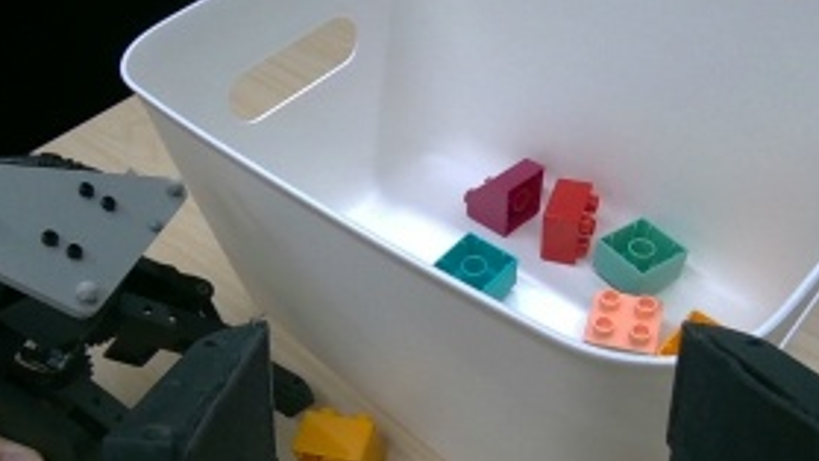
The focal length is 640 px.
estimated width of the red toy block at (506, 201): 0.042 meters
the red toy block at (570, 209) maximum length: 0.039 meters
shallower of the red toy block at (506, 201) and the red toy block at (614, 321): the red toy block at (614, 321)
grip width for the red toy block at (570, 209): 0.027 meters
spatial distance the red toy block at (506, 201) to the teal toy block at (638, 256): 0.074 meters
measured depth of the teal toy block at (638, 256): 0.312 meters
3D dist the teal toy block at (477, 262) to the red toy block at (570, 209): 0.055 meters
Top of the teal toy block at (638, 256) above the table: 0.029 meters
